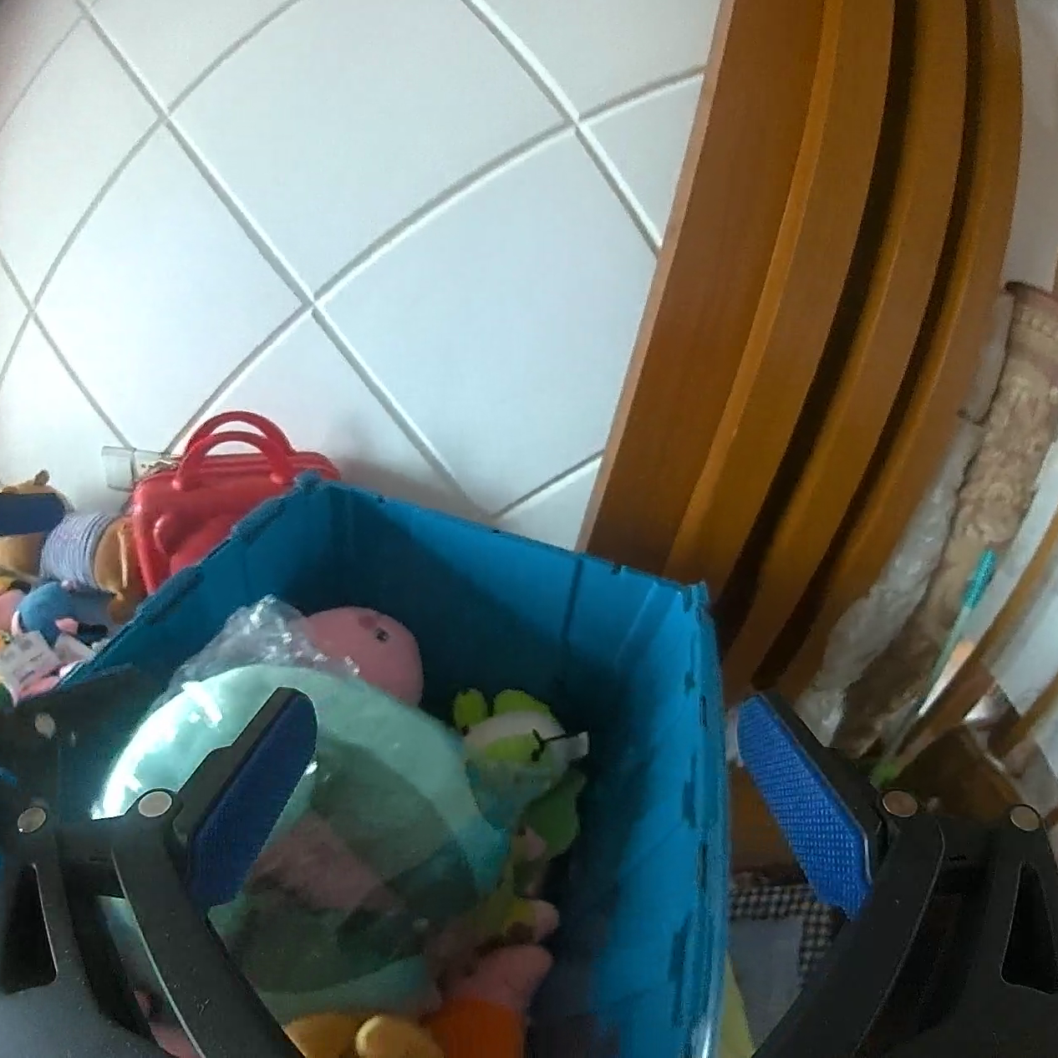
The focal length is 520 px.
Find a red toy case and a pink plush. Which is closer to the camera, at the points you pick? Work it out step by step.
Red toy case: at (221, 490), depth ≈ 55.3 cm
Pink plush: at (373, 639), depth ≈ 46.4 cm
Compare the depths: 46.4 < 55.3
Closer to the camera: pink plush
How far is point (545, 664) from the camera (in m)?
0.53
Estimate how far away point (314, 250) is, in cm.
56.2
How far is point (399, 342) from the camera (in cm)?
64.2
